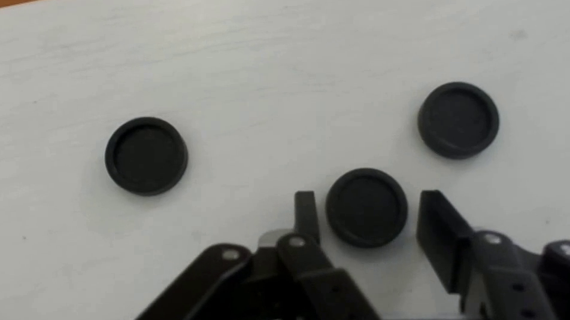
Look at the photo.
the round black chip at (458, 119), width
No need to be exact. Somewhere near 3 centimeters.
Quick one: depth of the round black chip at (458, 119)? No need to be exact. Depth: 18 centimeters.
